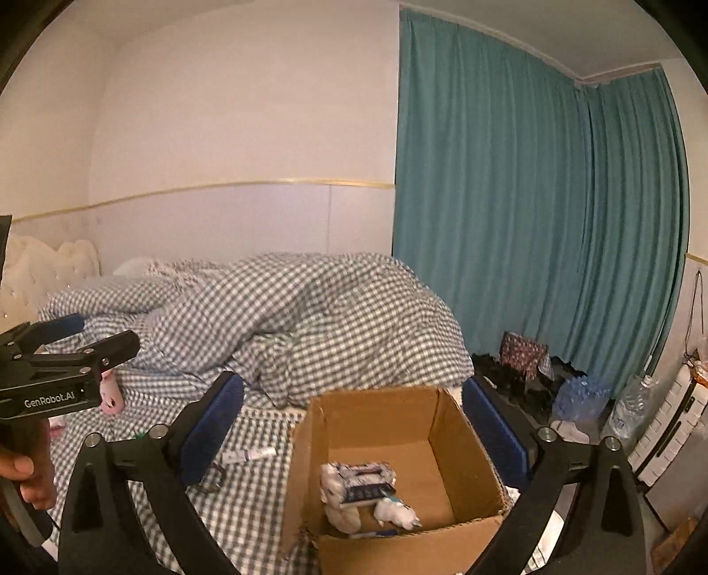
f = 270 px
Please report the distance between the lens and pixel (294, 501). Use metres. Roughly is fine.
0.28 m
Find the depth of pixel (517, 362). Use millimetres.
1631 mm
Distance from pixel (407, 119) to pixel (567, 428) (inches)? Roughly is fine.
77 in
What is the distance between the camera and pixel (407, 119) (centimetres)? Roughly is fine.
123 cm
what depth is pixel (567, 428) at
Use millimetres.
1079 mm
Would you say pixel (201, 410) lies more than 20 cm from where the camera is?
nope
